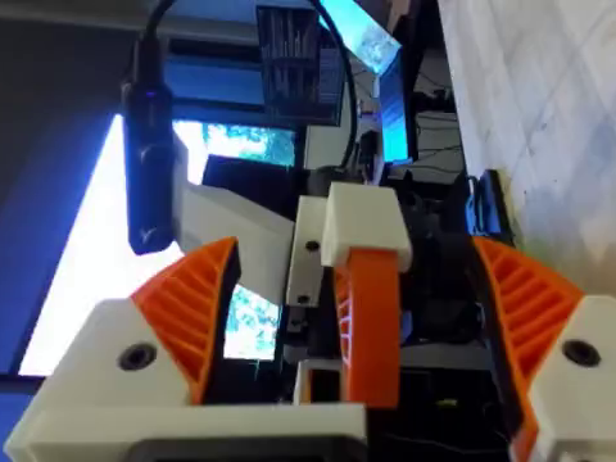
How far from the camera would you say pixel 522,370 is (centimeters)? 10.7 centimeters.
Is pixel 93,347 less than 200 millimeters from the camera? Yes.
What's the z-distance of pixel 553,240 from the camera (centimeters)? 33.5 centimeters.
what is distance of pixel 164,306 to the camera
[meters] 0.134 meters.
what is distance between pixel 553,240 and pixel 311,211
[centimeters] 22.6 centimeters.
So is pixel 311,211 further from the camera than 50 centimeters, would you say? No.
